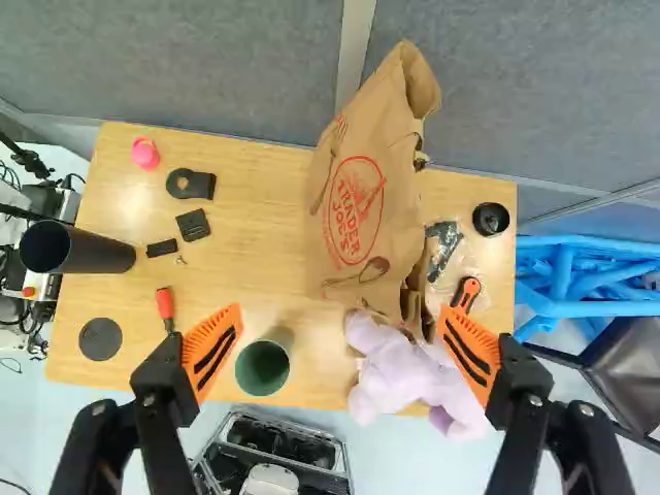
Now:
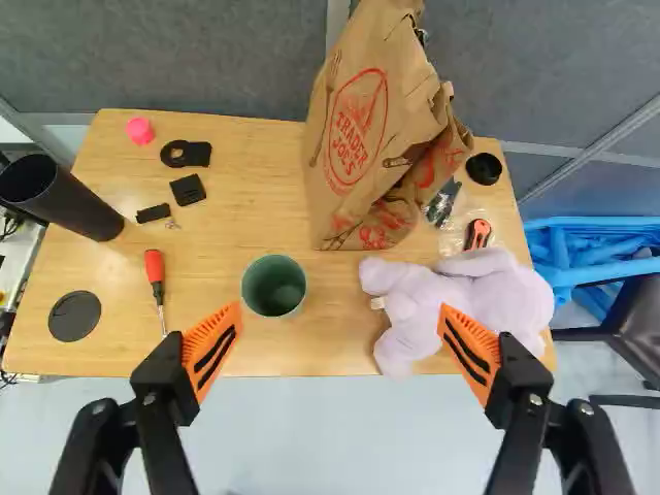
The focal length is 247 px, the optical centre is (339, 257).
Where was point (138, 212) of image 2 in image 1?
[148, 247]
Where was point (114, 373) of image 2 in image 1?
hidden
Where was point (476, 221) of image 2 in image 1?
[468, 279]
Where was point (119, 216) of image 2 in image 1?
[130, 248]
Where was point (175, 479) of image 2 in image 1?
on the gripper
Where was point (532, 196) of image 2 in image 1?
[549, 219]
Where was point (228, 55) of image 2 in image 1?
[231, 87]
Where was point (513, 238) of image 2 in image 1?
[501, 299]
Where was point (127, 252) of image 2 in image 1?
[140, 285]
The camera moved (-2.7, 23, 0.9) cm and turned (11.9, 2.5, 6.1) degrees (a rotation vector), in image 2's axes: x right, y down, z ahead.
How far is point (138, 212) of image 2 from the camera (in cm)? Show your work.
Same point in image 1: (148, 247)
Lens distortion: small
Without the rotation = (148, 247) rotated by (-11.9, -2.5, -6.1) degrees = (128, 322)
Disparity in y = 322 - 212 = 110 px
Pixels from centre = 322 - 257 = 65 px
Depth = (focal length * move down - pixels from centre * move ahead) / disparity = (247 * 23 - 65 * 0.9) / 110 = (5681 - 58.5) / 110 = 5622.5 / 110 = 51.1 cm
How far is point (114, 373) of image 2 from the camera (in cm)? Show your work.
Same point in image 1: hidden, so can't triangulate
Estimated depth: about 42.4 cm
